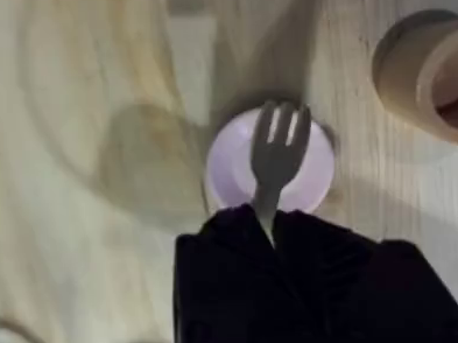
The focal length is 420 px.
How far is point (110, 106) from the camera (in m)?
0.28
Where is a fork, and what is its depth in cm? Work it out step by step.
Pixel: (276, 148)
Opposite edges: (251, 164), (295, 175)
Span in the image = sqrt((295 - 251)**2 + (175 - 164)**2) = 45 px
Actual span ~ 2.1 cm
Depth = focal length * actual span / span in the image = 420 * 2.1 / 45 = 19.6 cm
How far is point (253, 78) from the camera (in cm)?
26.7
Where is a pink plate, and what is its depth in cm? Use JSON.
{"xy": [309, 174], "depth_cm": 27.3}
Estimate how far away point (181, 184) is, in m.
0.29
